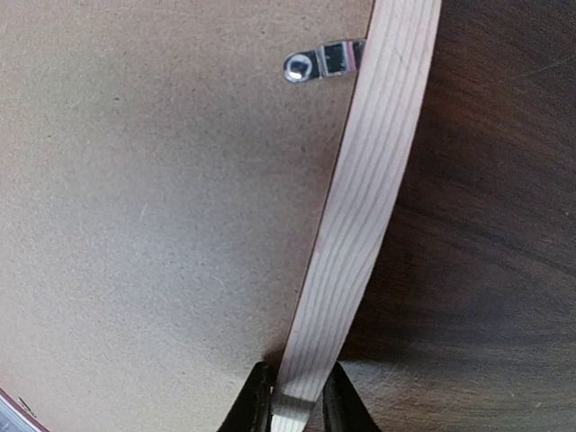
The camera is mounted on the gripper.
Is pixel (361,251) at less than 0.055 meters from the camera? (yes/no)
No.
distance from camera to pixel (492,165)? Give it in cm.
7.4 centimeters.
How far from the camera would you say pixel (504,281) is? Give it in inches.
3.2 inches.
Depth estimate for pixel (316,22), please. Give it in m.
0.069 meters.
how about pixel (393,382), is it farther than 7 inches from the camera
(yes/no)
No.
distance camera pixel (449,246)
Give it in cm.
8.2 centimeters.
